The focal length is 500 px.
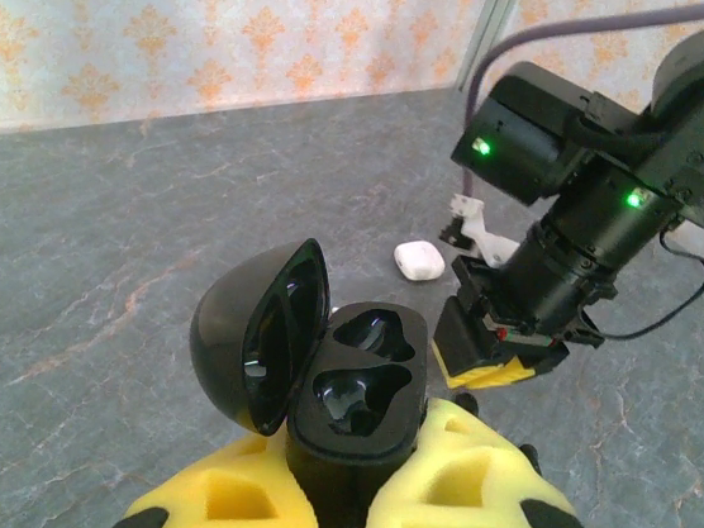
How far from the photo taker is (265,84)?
67.9cm

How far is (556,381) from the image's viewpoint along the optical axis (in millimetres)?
441

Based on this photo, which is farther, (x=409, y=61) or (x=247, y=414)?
(x=409, y=61)

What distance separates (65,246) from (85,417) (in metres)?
0.169

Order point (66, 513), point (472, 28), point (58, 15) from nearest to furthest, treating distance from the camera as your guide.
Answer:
point (66, 513), point (58, 15), point (472, 28)

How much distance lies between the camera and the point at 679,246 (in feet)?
2.215

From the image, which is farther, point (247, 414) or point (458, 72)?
point (458, 72)

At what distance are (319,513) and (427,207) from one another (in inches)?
21.21

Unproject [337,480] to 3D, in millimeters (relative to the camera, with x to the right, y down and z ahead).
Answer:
(-2, 30, 69)

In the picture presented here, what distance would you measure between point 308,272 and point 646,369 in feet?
1.599

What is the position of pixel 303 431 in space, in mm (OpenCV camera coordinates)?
(-7, 24, 72)

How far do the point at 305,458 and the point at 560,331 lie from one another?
291mm

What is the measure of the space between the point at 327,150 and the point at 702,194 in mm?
456

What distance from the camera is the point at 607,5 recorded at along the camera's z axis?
2.318 ft

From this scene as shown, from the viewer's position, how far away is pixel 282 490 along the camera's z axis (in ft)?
0.208

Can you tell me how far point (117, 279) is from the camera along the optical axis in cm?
41.0

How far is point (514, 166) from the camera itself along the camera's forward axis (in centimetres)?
28.7

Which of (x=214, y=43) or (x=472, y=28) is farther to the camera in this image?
(x=472, y=28)

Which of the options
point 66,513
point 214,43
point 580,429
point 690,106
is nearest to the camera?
point 690,106

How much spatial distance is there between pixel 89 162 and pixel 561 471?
523 mm

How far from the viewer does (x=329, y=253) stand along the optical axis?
0.493 meters

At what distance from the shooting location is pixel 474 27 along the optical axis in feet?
2.777

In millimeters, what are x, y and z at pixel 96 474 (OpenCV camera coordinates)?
(-156, 129, 300)
